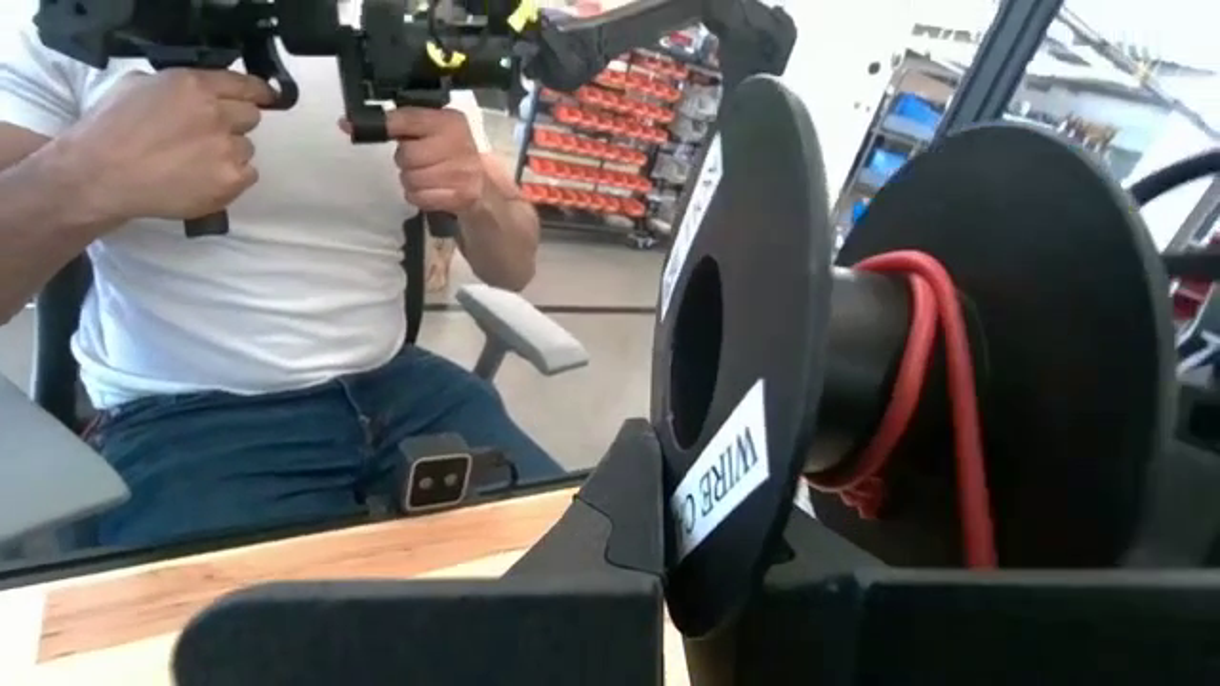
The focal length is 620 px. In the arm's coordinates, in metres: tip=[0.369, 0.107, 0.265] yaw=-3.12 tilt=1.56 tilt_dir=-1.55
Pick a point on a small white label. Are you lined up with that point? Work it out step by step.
Small white label: pixel (731, 469)
Going straight down, the gripper lands at: (665, 446)
Gap right in the picture ~ -0.003 m
Gap up in the picture ~ -0.036 m
Picture right, in the arm's axes = (cos(yaw), sin(yaw)) = (cos(-3.12), sin(-3.12)) = (-1.000, -0.022)
Picture up, in the arm's axes = (-sin(yaw), cos(yaw)) = (0.022, -1.000)
Move = gap right * picture right + gap up * picture up = -0.003 * (-1.000, -0.022) + (-0.036) * (0.022, -1.000) = (0.002, 0.036) m
Target = tip + move = (0.369, 0.107) + (0.002, 0.036) = (0.371, 0.143) m
Length of the move = sqrt(0.002**2 + 0.036**2) = 0.036 m
Lined up (within 0.02 m)? 0.036 >= 0.02, so no
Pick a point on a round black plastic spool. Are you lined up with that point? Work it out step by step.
Round black plastic spool: pixel (744, 321)
Going straight down, the gripper lands at: (665, 446)
Gap right in the picture ~ -0.006 m, ignoring height (the point only appears right of the landing spot because of the viewpoint)
Gap up in the picture ~ -0.026 m, ignoring height (the point only appears above the landing spot because of the viewpoint)
Picture right, in the arm's axes = (cos(yaw), sin(yaw)) = (cos(-3.12), sin(-3.12)) = (-1.000, -0.022)
Picture up, in the arm's axes = (-sin(yaw), cos(yaw)) = (0.022, -1.000)
Move = gap right * picture right + gap up * picture up = -0.006 * (-1.000, -0.022) + (-0.026) * (0.022, -1.000) = (0.005, 0.026) m
Target = tip + move = (0.369, 0.107) + (0.005, 0.026) = (0.374, 0.133) m
Length of the move = sqrt(0.005**2 + 0.026**2) = 0.026 m
Lined up (within 0.02 m)? 0.026 >= 0.02, so no
